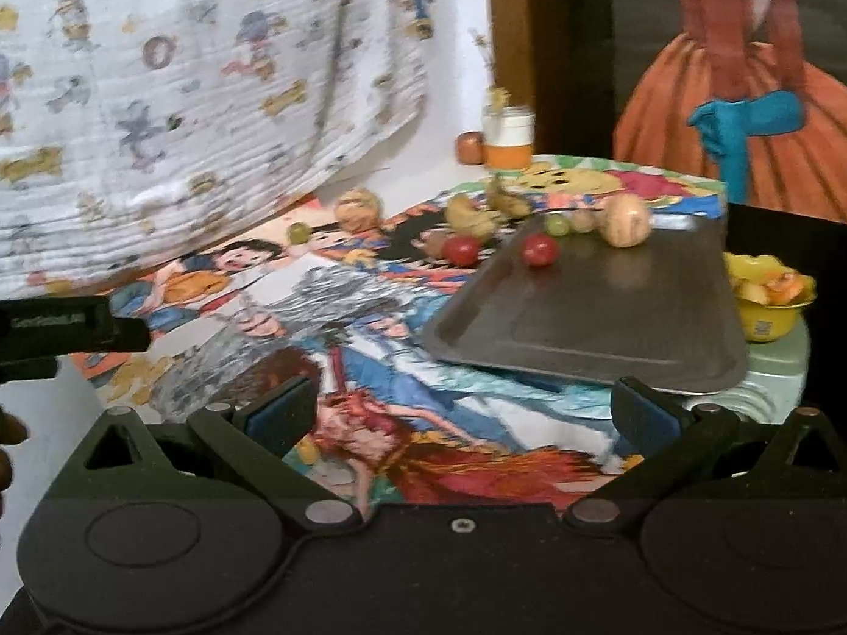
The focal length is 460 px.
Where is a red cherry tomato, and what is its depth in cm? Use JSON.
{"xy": [459, 250], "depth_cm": 40.4}
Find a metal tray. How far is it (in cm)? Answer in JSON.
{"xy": [652, 314], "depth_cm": 31.2}
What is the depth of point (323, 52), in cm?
51.2
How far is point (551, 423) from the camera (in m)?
0.225
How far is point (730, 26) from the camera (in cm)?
69.2
